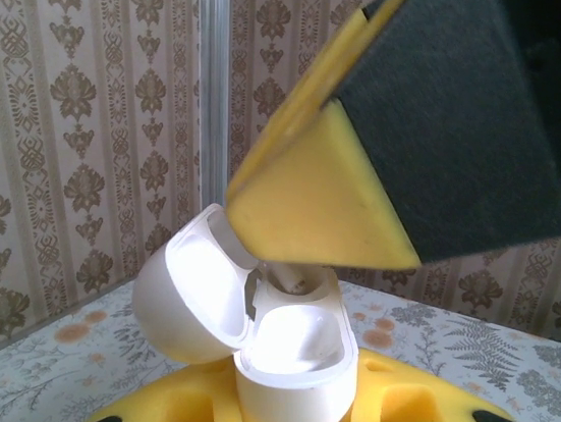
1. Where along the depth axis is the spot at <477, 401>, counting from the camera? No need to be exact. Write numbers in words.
Six centimetres
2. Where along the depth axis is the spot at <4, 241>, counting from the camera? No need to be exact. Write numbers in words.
Fifty centimetres
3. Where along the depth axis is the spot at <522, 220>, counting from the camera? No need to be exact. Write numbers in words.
Seven centimetres
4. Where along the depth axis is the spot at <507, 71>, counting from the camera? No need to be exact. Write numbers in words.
Six centimetres
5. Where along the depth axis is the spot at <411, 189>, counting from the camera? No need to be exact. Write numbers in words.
Seven centimetres
